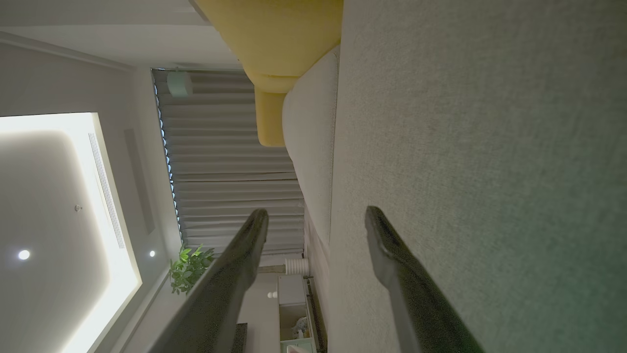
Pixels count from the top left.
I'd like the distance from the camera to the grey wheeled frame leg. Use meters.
no grey wheeled frame leg in this image
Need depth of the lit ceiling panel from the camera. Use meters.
2.02 metres
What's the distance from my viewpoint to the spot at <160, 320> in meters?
2.91 metres
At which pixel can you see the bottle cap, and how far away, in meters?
bottle cap not found
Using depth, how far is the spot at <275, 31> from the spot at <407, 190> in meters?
0.61 metres
